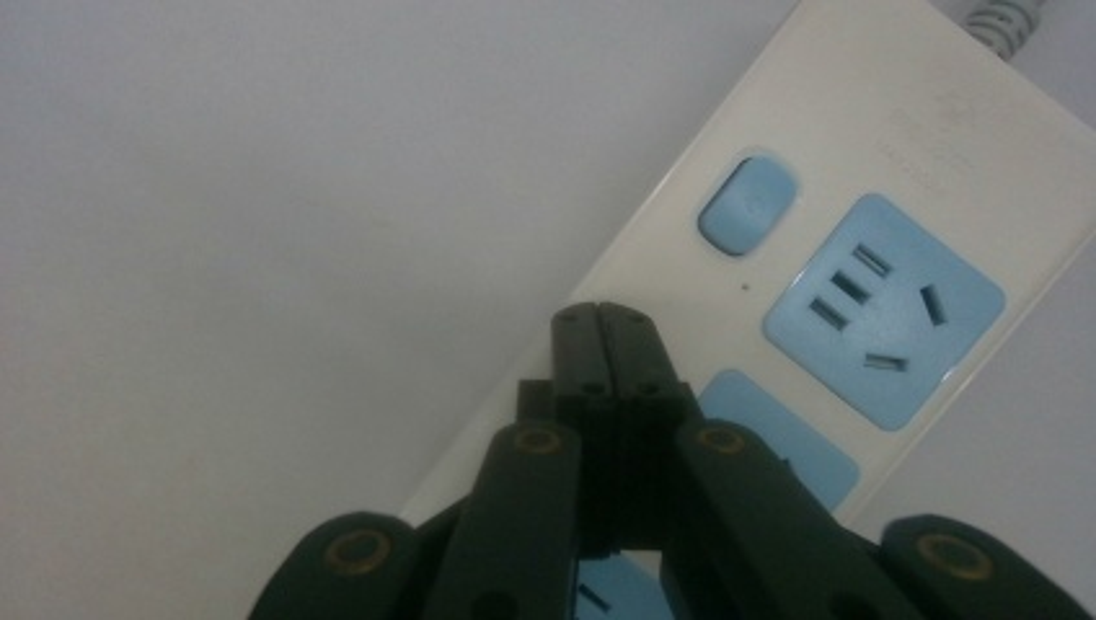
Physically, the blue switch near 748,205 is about 0.8 in in length.
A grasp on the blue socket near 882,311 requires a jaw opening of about 1.3 in.
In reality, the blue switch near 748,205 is 0.5 in wide.
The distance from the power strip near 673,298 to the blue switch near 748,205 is 0.9 in.
